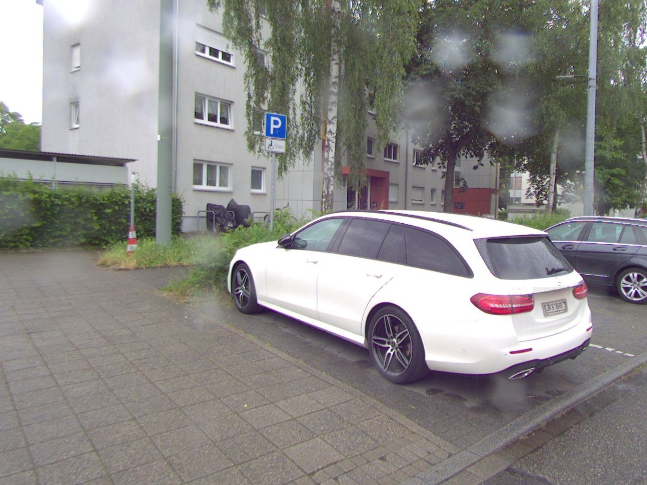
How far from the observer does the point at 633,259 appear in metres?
7.96

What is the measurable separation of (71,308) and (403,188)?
2823 cm

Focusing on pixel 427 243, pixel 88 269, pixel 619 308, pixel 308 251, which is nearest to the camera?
pixel 427 243

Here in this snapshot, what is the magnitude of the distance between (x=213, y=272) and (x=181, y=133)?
13.1m

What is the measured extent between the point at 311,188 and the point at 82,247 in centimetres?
1108

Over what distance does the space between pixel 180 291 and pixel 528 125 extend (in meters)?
20.1

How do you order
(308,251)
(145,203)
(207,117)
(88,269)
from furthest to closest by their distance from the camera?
(207,117) > (145,203) > (88,269) > (308,251)

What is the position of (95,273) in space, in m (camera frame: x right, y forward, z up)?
(-4.05, 8.87, -0.52)

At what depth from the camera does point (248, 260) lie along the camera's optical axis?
21.1 ft

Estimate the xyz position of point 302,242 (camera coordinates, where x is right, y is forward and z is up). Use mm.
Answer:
(-240, 5675, 11)

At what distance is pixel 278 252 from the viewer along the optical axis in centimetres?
592

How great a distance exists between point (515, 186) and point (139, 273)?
2372 inches

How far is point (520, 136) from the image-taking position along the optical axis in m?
23.5

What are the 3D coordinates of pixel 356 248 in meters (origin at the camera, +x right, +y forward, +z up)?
(0.33, 4.68, -0.06)

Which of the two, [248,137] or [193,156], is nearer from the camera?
[248,137]

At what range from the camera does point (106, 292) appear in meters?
7.40

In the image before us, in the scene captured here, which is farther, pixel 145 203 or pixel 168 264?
pixel 145 203

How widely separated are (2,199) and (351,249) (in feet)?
33.9

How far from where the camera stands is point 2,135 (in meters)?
69.0

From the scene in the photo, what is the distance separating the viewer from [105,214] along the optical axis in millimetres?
13015

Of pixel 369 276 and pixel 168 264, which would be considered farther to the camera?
pixel 168 264

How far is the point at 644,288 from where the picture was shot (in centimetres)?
787

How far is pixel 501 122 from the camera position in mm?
24830
